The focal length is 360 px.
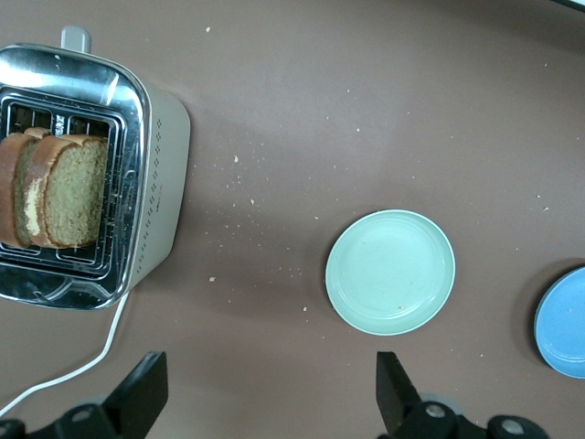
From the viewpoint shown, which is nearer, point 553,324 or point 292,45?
point 292,45

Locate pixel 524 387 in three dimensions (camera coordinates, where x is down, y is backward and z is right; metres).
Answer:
(0.283, -0.606, 0.395)

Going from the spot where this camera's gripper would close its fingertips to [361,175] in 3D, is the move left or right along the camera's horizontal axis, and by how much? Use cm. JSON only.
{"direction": "right", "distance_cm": 10.8}

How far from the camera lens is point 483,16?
0.492m

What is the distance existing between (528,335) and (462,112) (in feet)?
1.268

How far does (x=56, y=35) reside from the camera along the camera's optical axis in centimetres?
47.2

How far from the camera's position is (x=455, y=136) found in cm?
52.1

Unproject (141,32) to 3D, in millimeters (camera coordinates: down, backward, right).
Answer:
(-259, -476, -209)

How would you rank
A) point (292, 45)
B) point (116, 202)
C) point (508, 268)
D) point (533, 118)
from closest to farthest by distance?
point (116, 202), point (292, 45), point (533, 118), point (508, 268)

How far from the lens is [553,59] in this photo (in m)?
0.507

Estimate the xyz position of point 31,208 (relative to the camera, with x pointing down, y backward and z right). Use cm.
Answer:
(-1.2, -29.2, -22.0)

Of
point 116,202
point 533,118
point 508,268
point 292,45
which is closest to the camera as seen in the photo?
point 116,202

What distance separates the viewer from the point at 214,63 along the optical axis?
19.19 inches

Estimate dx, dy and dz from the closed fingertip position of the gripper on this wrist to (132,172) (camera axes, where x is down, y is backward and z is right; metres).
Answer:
(-0.111, -0.171, -0.145)

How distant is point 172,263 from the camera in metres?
0.538

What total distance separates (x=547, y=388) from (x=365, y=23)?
0.669 meters

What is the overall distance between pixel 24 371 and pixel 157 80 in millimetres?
500

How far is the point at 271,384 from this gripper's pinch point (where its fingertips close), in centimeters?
46.8

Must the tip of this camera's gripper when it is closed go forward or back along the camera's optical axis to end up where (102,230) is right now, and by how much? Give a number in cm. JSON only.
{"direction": "forward", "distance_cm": 18.0}

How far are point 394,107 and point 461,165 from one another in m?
0.134

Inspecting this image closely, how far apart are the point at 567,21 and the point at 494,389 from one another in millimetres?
582

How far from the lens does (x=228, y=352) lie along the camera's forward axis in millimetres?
569

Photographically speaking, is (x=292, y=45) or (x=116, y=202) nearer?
(x=116, y=202)

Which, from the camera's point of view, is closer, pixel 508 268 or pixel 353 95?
pixel 353 95

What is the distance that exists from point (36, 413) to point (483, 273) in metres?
0.759

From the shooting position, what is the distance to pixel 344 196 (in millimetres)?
531

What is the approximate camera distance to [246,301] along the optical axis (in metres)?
0.555
